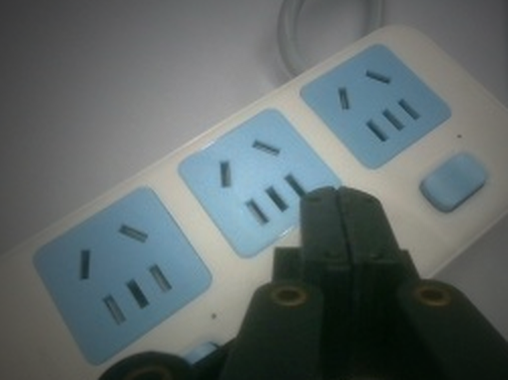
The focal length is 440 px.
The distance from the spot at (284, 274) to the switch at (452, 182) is 6 cm.
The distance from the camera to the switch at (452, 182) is 12 cm.
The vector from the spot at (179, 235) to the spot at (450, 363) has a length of 8 cm.
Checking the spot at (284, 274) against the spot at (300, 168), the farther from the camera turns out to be the spot at (300, 168).
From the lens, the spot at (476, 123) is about 12 cm away.
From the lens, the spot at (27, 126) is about 17 cm away.
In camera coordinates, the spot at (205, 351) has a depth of 10 cm.
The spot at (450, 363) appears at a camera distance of 5 cm.
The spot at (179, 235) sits 12 cm from the camera.
